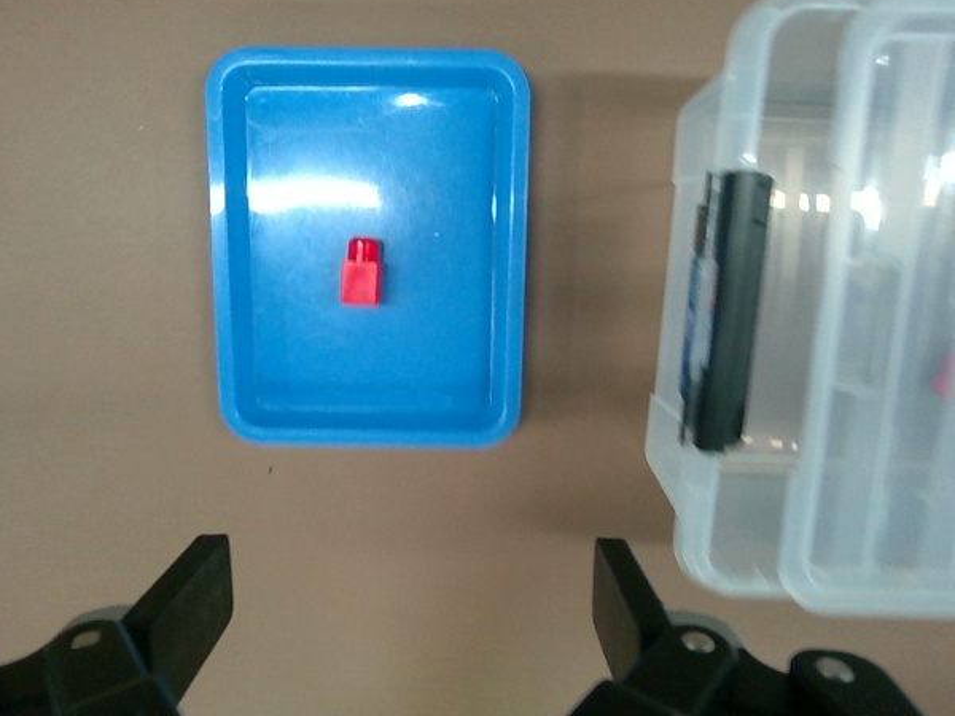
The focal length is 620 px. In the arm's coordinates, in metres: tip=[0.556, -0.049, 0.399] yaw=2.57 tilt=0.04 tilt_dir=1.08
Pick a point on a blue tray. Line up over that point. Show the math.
Blue tray: at (288, 384)
Where the gripper would land: (438, 351)
Offset right in the picture ≈ -0.137 m
Offset up in the picture ≈ -0.027 m
Picture right, in the arm's axes = (cos(yaw), sin(yaw)) = (cos(2.57), sin(2.57)) = (-0.841, 0.541)
Picture up, in the arm's axes = (-sin(yaw), cos(yaw)) = (-0.541, -0.841)
Move = offset right * picture right + offset up * picture up = -0.137 * (-0.841, 0.541) + (-0.027) * (-0.541, -0.841) = (0.130, -0.051) m
New position = tip + move = (0.556, -0.049) + (0.130, -0.051) = (0.686, -0.100) m
Length of the move = sqrt(0.130^2 + (-0.051)^2) = 0.140 m
Lined up already (within 0.02 m)? 0.140 >= 0.02, so no
